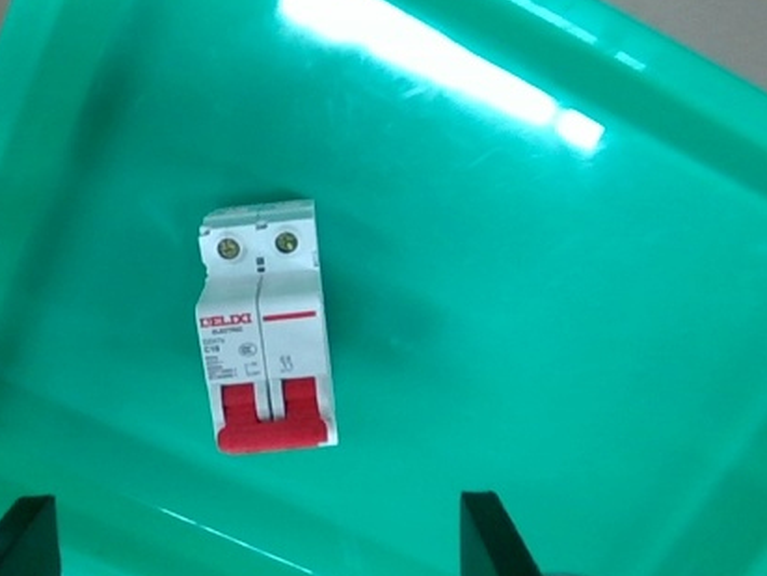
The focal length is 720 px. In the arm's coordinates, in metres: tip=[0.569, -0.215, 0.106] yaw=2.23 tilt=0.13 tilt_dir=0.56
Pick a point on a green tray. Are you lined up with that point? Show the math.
Green tray: at (609, 271)
Going straight down, the gripper lands at: (268, 419)
Gap right in the picture ≈ 0.122 m
Gap up in the picture ≈ 0.024 m
Picture right, in the arm's axes = (cos(yaw), sin(yaw)) = (cos(2.23), sin(2.23)) = (-0.612, 0.790)
Picture up, in the arm's axes = (-sin(yaw), cos(yaw)) = (-0.790, -0.612)
Move = gap right * picture right + gap up * picture up = 0.122 * (-0.612, 0.790) + 0.024 * (-0.790, -0.612) = (-0.094, 0.082) m
Goal = tip + move = (0.569, -0.215) + (-0.094, 0.082) = (0.475, -0.133) m
Length of the move = sqrt((-0.094)^2 + 0.082^2) = 0.125 m
Lined up (within 0.02 m)? 0.125 >= 0.02, so no
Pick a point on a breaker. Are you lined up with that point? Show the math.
Breaker: at (261, 317)
Going straight down, the gripper lands at: (268, 419)
Gap right in the picture ≈ -0.002 m
Gap up in the picture ≈ 0.029 m
Picture right, in the arm's axes = (cos(yaw), sin(yaw)) = (cos(2.23), sin(2.23)) = (-0.612, 0.790)
Picture up, in the arm's axes = (-sin(yaw), cos(yaw)) = (-0.790, -0.612)
Move = gap right * picture right + gap up * picture up = -0.002 * (-0.612, 0.790) + 0.029 * (-0.790, -0.612) = (-0.022, -0.019) m
Goal = tip + move = (0.569, -0.215) + (-0.022, -0.019) = (0.547, -0.234) m
Length of the move = sqrt((-0.022)^2 + (-0.019)^2) = 0.029 m
Lined up (within 0.02 m)? 0.029 >= 0.02, so no
